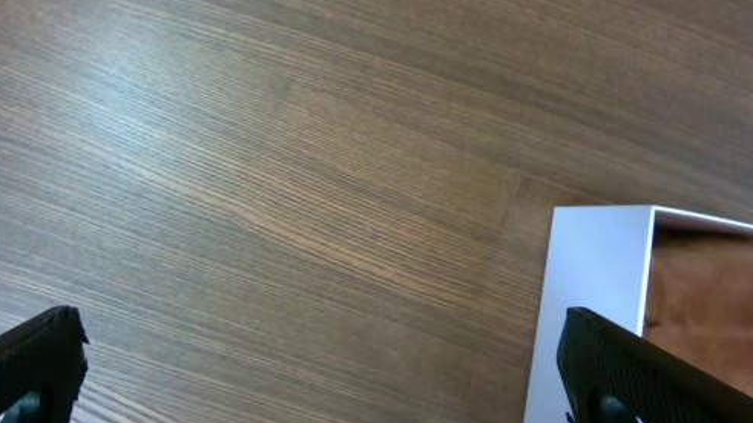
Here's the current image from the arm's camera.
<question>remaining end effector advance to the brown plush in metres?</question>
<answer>0.121</answer>
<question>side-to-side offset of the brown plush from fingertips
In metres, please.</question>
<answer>0.205 right</answer>
